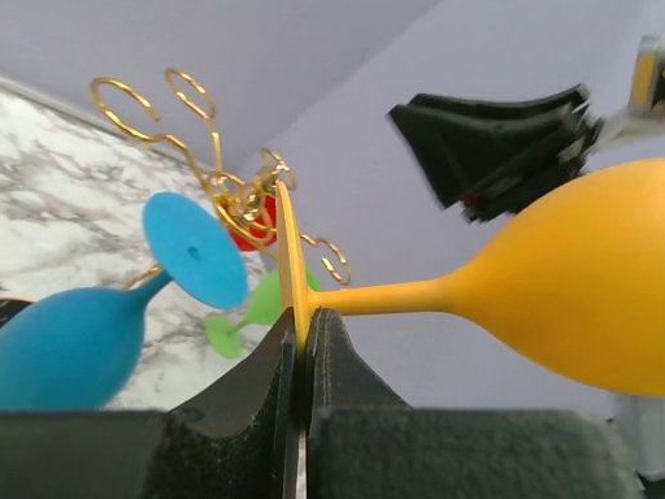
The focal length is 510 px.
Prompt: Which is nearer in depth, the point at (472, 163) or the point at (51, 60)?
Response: The point at (472, 163).

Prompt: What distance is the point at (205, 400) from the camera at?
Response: About 8.2 cm.

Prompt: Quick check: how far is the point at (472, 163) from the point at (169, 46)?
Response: About 64.9 cm.

